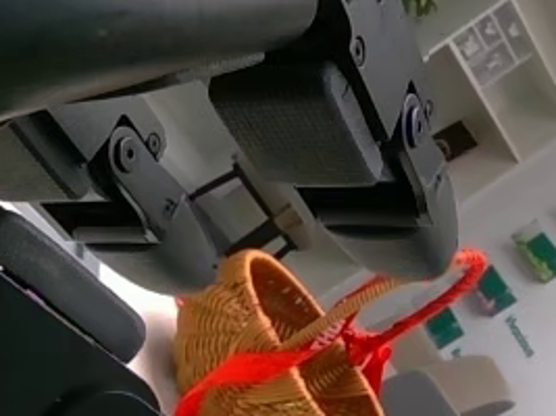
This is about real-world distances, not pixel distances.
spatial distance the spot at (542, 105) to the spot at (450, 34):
0.73 m
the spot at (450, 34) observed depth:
3.83 m
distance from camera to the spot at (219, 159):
4.01 m
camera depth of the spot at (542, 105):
4.22 m
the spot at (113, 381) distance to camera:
0.10 m
